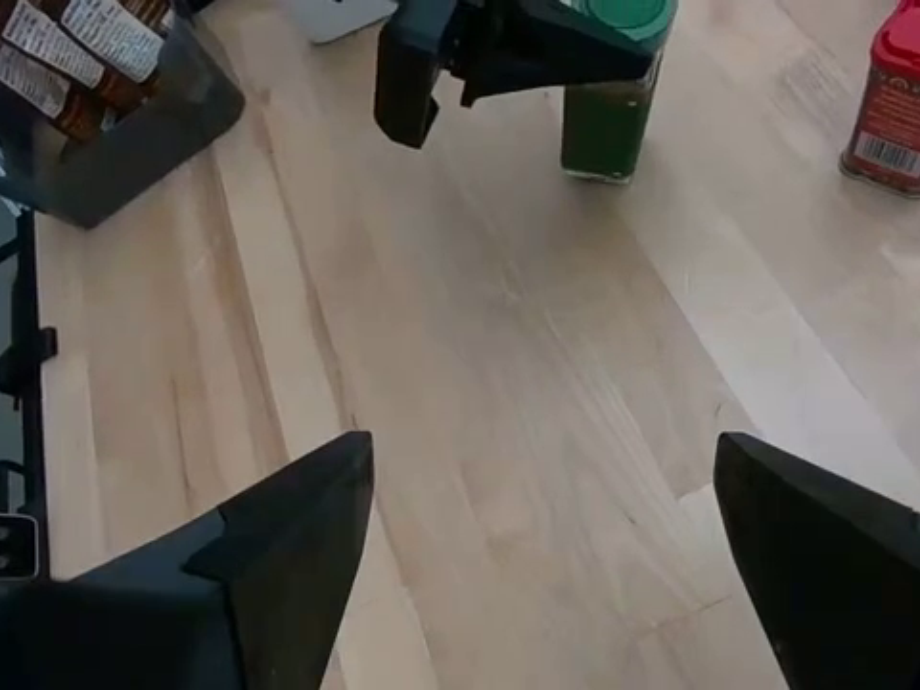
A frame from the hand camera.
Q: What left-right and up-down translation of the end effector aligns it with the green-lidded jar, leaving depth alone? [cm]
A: right by 4.8, then up by 6.0
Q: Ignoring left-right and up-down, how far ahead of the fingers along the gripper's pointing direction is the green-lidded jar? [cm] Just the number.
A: 23.0
